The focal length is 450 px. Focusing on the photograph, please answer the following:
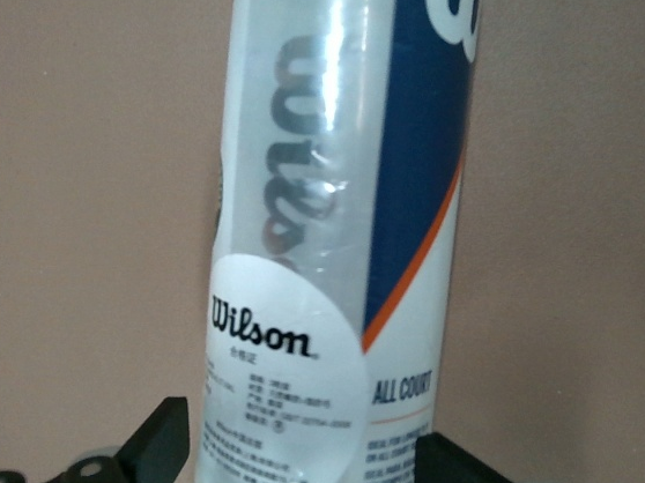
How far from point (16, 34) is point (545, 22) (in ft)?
0.711

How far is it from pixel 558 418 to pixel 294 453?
11.7 cm

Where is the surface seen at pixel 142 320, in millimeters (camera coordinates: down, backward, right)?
(35, -196, -78)

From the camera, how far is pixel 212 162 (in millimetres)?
188

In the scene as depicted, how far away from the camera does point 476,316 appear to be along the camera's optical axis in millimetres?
174

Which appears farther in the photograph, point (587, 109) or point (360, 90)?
point (587, 109)

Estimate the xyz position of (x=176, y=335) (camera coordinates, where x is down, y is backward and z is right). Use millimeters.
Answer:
(41, -194, -63)

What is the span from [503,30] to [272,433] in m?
0.161

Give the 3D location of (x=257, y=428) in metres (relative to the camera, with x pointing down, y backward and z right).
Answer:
(0.048, -0.115, -0.017)

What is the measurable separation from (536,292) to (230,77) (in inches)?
5.26

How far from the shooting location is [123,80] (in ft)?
0.633

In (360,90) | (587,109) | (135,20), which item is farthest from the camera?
(135,20)

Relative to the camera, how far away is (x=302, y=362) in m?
0.110

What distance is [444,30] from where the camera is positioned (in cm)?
10.8

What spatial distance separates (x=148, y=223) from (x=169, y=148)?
33 millimetres

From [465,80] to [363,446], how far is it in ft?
0.316

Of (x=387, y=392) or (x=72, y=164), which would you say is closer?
(x=387, y=392)

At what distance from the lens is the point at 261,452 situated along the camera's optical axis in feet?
0.375

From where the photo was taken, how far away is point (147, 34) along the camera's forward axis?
19.1 centimetres

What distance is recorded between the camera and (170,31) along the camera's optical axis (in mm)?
189

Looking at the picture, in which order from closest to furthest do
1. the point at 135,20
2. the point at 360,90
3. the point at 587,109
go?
1. the point at 360,90
2. the point at 587,109
3. the point at 135,20

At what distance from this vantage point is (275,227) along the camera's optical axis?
0.111 meters
